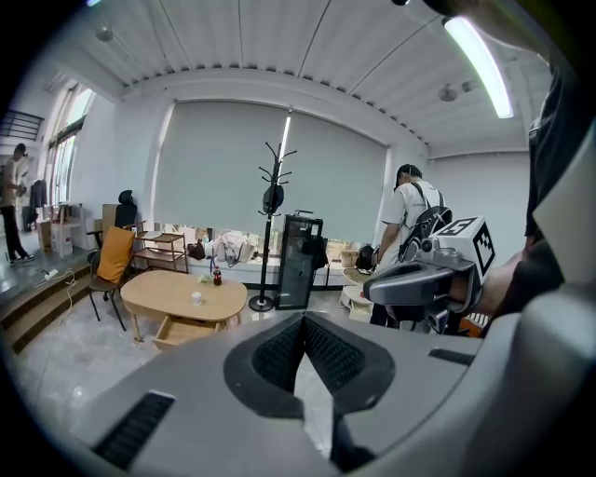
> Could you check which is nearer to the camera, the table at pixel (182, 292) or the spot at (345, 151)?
table at pixel (182, 292)
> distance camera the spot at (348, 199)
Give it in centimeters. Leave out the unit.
202.8
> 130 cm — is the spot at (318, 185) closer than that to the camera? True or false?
False
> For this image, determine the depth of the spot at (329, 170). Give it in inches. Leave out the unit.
73.5
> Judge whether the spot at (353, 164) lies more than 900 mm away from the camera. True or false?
True
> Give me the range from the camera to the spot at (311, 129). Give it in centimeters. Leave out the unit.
169.5
